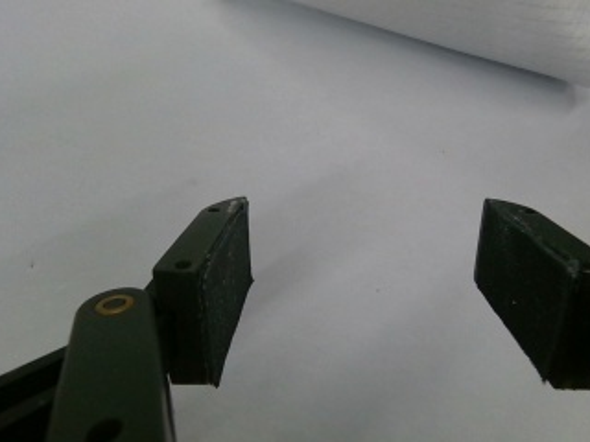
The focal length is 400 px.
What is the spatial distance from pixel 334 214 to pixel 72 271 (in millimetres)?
92

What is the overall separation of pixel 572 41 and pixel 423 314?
152mm

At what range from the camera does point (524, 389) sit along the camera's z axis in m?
0.15

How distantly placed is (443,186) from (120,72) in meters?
0.14

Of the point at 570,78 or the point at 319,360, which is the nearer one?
the point at 319,360

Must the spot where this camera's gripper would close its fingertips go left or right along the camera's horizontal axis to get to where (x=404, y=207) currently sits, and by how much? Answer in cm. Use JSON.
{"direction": "right", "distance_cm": 2.8}

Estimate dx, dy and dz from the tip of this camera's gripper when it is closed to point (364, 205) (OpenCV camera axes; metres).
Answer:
(0.010, -0.008, 0.053)

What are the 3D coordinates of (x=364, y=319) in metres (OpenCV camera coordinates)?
(0.026, 0.036, 0.146)

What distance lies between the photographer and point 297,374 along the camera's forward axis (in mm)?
135

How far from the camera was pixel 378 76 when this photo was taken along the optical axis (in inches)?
7.45

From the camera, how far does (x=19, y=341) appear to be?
0.12 m

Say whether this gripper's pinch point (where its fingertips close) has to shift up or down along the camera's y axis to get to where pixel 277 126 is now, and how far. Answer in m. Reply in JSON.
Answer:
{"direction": "up", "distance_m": 0.042}

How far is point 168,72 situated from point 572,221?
0.641ft

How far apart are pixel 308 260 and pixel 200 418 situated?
0.06 m

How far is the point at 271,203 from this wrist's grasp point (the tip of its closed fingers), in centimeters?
5.3

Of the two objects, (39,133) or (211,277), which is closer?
(211,277)

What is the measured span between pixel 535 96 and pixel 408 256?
12.8cm

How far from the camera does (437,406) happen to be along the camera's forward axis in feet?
0.46

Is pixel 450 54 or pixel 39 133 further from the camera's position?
pixel 450 54

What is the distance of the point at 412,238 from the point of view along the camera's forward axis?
0.16 m

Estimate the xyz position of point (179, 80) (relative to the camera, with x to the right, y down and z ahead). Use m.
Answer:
(-0.047, -0.058, 0.167)

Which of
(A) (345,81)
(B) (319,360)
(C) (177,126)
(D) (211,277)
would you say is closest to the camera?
(D) (211,277)

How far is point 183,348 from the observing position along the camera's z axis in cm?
7.4

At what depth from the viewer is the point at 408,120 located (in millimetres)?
183

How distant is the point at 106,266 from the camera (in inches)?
5.32

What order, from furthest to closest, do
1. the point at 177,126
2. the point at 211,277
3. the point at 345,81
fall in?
the point at 345,81
the point at 177,126
the point at 211,277

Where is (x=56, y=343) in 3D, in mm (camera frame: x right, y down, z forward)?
(-71, 37, 125)
